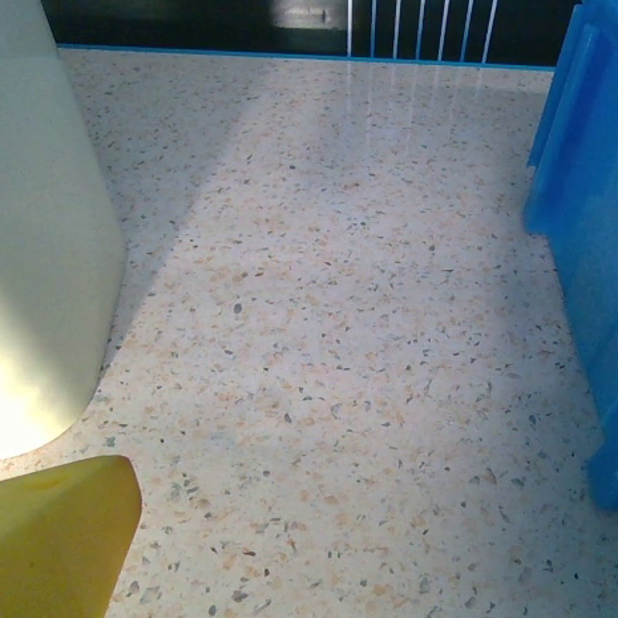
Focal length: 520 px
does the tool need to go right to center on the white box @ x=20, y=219 No.
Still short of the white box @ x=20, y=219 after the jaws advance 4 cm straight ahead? Yes.
